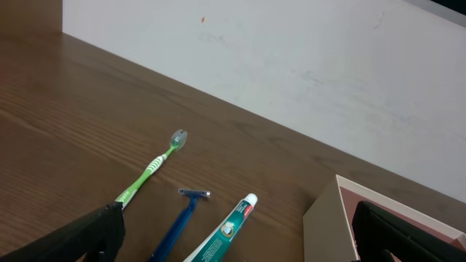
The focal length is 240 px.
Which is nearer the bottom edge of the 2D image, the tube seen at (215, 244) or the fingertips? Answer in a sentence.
The tube seen at (215, 244) is closer to the bottom edge than the fingertips.
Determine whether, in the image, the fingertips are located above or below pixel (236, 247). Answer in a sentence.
In the image, the fingertips are above pixel (236, 247).
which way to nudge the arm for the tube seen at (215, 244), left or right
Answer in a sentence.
To line up with the tube seen at (215, 244), the gripper must shift left.
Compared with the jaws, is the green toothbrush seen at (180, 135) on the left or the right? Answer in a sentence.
The green toothbrush seen at (180, 135) is positioned to the gripper's left.
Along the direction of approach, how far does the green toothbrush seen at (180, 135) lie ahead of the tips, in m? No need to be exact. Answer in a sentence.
Looking down the gripper's axis, the fingertips are behind the green toothbrush seen at (180, 135) by 0.28 m.
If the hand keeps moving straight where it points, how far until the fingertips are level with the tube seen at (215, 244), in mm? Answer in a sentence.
In the gripper's forward direction, the gap from the tips to the tube seen at (215, 244) measures 106 mm.
